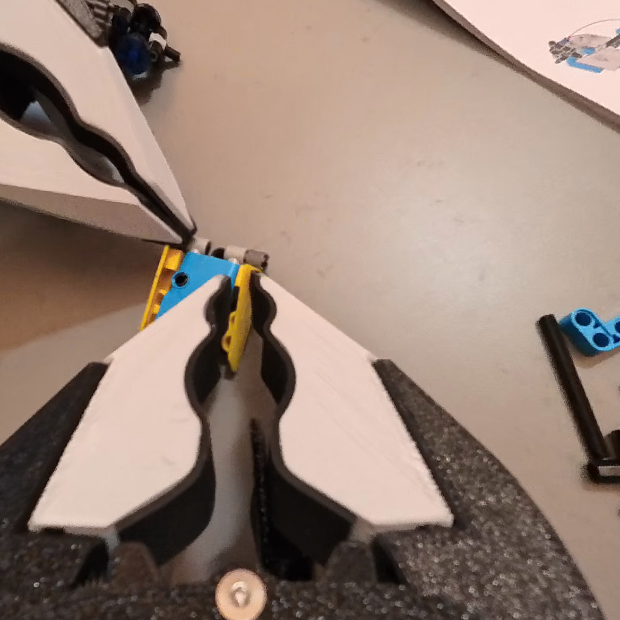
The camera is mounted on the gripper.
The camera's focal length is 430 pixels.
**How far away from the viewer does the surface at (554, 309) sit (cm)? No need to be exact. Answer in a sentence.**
From where the picture was taken, the surface at (554, 309) is about 16 cm away.

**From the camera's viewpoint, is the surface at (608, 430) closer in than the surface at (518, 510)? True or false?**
false

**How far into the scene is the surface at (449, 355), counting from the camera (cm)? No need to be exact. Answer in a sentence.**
The image puts the surface at (449, 355) at a depth of 16 cm.

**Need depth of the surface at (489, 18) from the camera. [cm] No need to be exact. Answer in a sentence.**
The range from the camera to the surface at (489, 18) is 20 cm.

